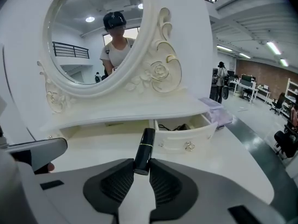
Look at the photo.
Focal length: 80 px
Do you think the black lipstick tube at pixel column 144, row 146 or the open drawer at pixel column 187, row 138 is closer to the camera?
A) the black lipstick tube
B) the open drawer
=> A
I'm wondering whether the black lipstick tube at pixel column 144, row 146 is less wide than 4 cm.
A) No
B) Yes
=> B
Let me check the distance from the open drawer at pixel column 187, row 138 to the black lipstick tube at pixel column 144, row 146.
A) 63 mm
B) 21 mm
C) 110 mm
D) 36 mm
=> C
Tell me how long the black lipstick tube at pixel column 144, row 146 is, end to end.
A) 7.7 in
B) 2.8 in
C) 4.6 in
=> B
